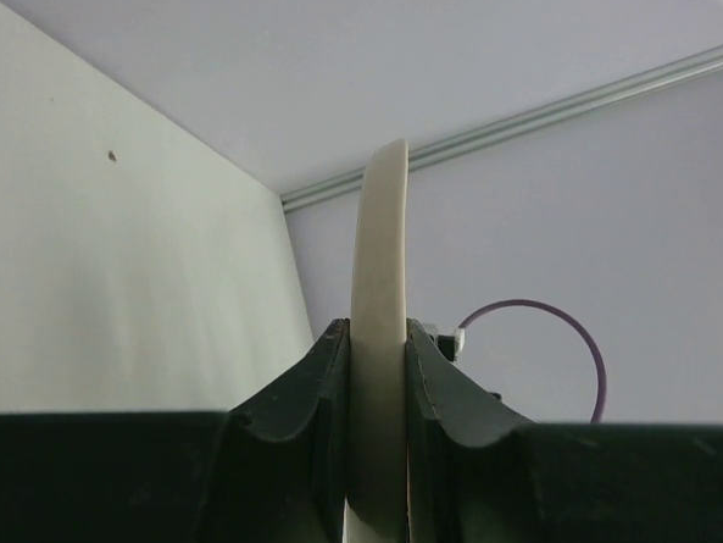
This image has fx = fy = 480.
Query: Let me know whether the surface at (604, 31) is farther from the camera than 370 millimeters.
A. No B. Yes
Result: B.
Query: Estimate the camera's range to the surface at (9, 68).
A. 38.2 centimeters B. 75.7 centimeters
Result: A.
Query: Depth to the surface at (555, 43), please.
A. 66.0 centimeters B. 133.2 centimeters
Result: A.
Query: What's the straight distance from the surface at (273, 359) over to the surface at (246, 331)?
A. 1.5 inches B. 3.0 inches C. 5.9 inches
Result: B.
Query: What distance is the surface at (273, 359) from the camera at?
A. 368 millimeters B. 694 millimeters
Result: B.
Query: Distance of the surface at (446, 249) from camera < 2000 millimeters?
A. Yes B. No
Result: A.
